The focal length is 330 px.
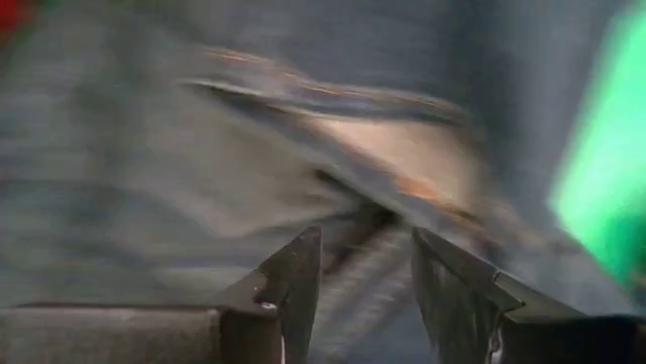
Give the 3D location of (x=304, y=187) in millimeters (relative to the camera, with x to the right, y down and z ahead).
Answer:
(-15, 2, 228)

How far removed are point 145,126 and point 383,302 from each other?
0.640ft

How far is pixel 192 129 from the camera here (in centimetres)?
21.9

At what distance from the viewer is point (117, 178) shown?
204mm

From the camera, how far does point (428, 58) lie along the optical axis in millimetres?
251

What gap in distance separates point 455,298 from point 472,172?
0.19 m

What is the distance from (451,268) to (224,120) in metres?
0.19

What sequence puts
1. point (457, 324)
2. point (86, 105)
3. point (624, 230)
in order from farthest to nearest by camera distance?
point (624, 230), point (86, 105), point (457, 324)

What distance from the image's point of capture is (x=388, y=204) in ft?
0.73

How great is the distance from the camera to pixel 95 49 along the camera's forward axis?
0.20 metres

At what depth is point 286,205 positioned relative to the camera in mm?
226

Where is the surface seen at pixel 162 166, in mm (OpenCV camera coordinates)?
(-107, -12, 213)

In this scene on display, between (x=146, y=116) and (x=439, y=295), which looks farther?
(x=146, y=116)

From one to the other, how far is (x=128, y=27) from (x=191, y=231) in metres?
0.14

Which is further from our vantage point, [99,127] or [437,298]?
[99,127]

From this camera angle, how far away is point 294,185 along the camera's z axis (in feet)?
0.75

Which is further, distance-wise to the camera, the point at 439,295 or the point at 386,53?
the point at 386,53

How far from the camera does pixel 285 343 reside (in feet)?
0.20

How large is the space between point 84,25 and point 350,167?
0.19m

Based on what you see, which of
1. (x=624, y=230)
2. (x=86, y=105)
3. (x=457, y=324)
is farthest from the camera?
(x=624, y=230)

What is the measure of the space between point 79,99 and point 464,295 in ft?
0.77

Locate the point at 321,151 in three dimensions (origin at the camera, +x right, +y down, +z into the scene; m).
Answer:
(-0.003, -0.023, 0.224)

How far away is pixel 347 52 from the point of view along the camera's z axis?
242mm
